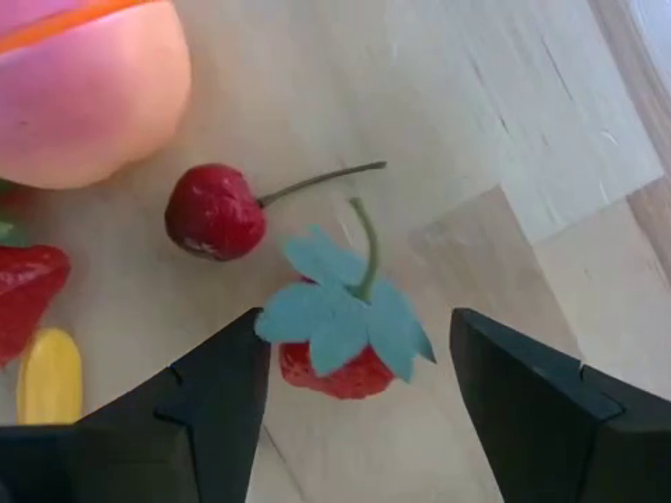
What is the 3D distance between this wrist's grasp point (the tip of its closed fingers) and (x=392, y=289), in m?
0.01

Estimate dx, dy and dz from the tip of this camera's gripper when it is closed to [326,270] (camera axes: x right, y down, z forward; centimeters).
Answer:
(-1.1, -1.3, 0.7)

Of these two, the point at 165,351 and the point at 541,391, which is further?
the point at 165,351

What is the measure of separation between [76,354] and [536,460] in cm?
11.1

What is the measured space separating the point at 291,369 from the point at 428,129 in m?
0.07

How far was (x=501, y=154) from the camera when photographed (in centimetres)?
12.5

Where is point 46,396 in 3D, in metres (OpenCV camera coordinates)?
(-0.072, 0.036, 0.112)

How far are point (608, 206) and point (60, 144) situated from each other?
0.447ft

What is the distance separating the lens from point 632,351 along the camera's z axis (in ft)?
0.43

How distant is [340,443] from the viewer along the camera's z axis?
0.13 m

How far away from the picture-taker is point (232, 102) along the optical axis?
0.389 feet

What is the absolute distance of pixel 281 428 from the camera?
5.00 inches

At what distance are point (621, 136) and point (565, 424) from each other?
9.5cm

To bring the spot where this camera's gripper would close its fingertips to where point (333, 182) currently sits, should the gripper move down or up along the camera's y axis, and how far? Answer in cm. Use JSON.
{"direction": "up", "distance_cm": 3.7}

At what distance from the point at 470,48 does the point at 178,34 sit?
0.07 m

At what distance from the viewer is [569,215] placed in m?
0.13

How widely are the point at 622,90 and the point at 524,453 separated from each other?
104mm

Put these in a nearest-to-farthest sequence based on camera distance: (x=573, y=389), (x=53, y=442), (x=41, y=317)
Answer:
(x=53, y=442) < (x=573, y=389) < (x=41, y=317)

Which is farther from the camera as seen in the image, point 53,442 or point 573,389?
point 573,389

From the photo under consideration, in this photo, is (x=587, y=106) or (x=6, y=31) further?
(x=587, y=106)

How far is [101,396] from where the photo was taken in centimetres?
12.3

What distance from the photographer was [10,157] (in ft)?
0.28

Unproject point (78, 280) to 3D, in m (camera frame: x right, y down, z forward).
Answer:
(-0.068, 0.008, 0.120)

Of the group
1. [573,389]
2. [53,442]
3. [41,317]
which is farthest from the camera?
[41,317]

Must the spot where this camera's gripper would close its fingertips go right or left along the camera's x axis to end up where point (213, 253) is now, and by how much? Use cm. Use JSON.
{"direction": "left", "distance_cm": 3.8}

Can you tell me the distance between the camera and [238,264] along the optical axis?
122 millimetres

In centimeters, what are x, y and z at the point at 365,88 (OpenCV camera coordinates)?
(0.8, -4.3, 12.1)
